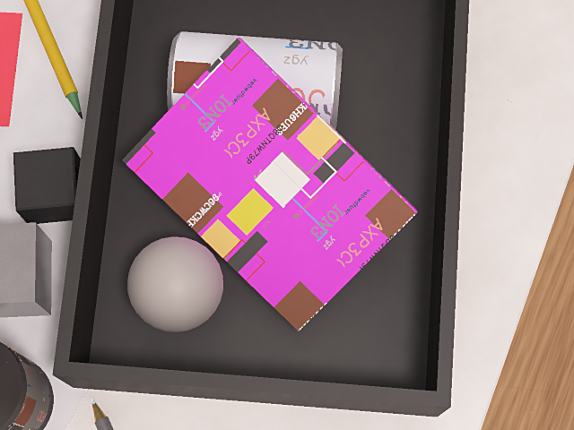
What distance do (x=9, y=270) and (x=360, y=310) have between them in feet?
0.816

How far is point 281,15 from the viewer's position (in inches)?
35.84

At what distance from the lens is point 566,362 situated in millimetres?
1515

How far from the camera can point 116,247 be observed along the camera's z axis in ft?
2.837

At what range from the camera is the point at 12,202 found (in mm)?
877

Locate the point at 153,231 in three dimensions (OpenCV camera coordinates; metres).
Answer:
(-0.098, 0.012, 0.868)

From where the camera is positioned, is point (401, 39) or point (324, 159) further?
point (401, 39)

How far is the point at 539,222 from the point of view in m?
0.872

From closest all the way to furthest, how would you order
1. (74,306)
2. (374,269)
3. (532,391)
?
(74,306) → (374,269) → (532,391)

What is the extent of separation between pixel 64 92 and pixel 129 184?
3.46 inches

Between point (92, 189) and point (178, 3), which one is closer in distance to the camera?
point (92, 189)

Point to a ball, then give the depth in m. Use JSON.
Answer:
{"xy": [175, 284], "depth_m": 0.791}

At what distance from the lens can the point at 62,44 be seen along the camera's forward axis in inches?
35.77

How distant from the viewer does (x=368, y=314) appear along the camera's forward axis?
851 mm

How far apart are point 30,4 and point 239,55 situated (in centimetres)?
19.6

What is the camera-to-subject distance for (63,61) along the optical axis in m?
0.896

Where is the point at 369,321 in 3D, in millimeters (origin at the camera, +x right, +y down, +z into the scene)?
(60, 77, 850)

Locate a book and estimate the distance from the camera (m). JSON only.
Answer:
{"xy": [269, 184], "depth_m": 0.823}

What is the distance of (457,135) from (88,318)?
0.942ft
